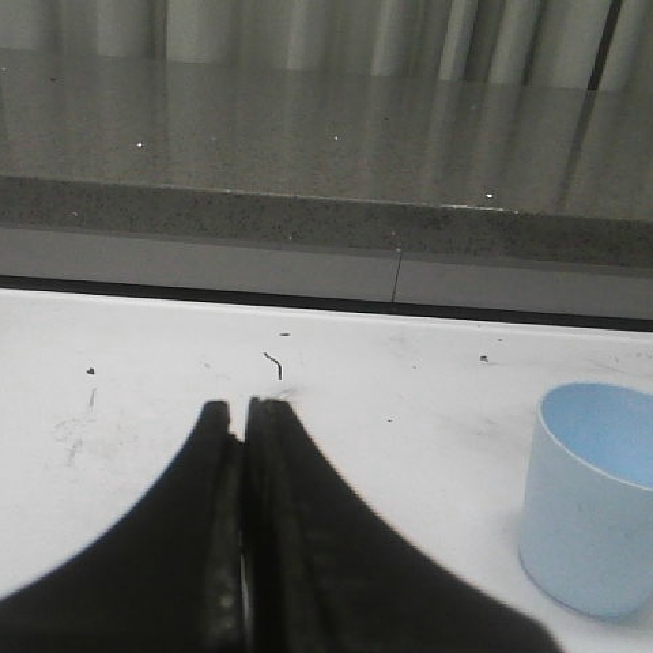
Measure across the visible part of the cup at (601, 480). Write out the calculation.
Actual size ≈ 10.4 cm
Edges: (601, 382), (601, 618)
Size in the image = 618 - 382 = 236 px
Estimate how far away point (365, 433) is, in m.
0.406
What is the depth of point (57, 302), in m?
0.530
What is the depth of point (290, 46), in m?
1.068
